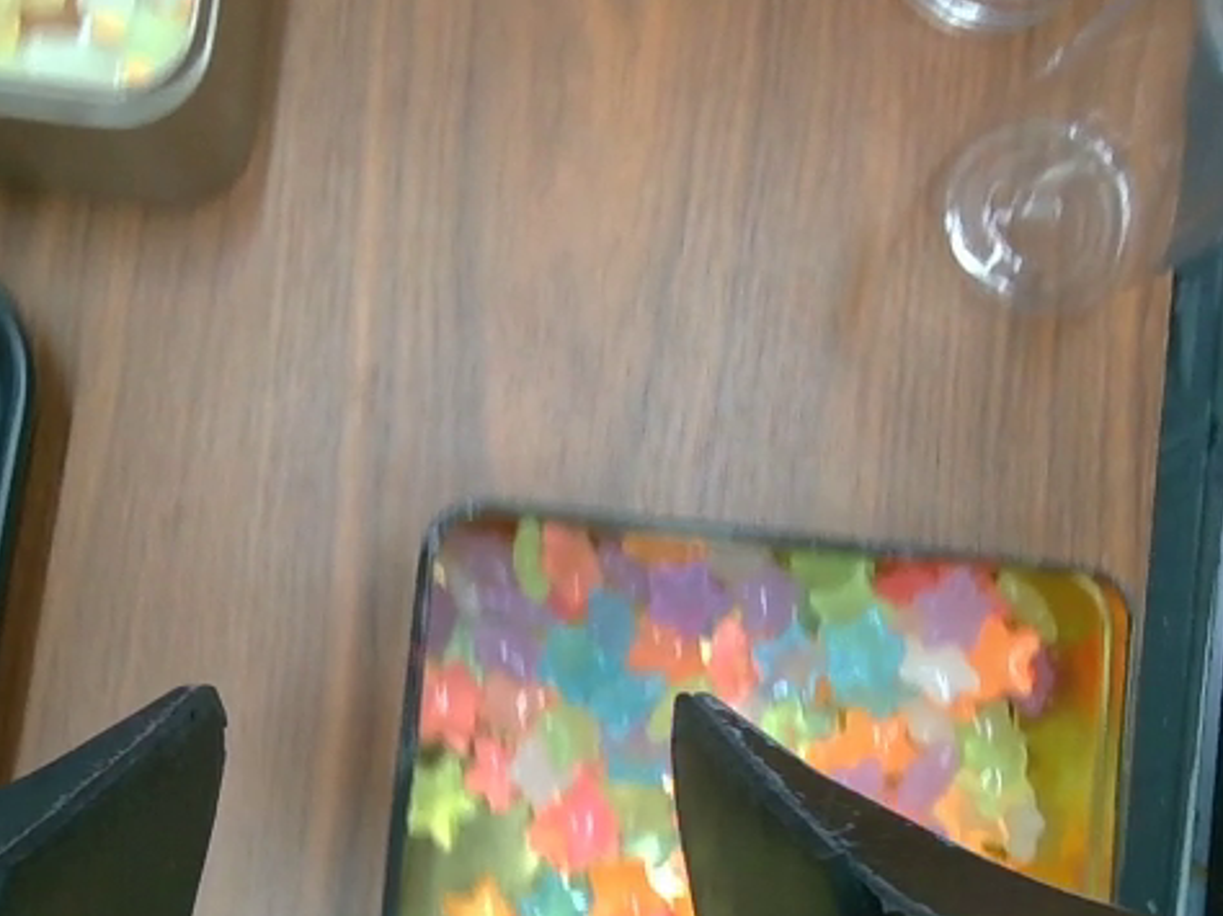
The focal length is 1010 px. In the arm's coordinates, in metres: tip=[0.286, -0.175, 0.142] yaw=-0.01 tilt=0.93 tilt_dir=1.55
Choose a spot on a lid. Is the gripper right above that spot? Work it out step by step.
Lid: at (1, 11)
Where the gripper would land: (458, 684)
Offset right in the picture ≈ -0.128 m
Offset up in the picture ≈ 0.183 m
Picture right, in the arm's axes = (cos(yaw), sin(yaw)) = (cos(-0.01), sin(-0.01)) = (1.000, -0.010)
Picture up, in the arm's axes = (-sin(yaw), cos(yaw)) = (0.010, 1.000)
Move = offset right × picture right + offset up × picture up = -0.128 × (1.000, -0.010) + 0.183 × (0.010, 1.000) = (-0.126, 0.184) m
Goal = tip + move = (0.286, -0.175) + (-0.126, 0.184) = (0.160, 0.009) m
Length of the move = √((-0.126)² + 0.184²) = 0.223 m
Lined up (within 0.02 m)? 0.223 ≥ 0.02, so no
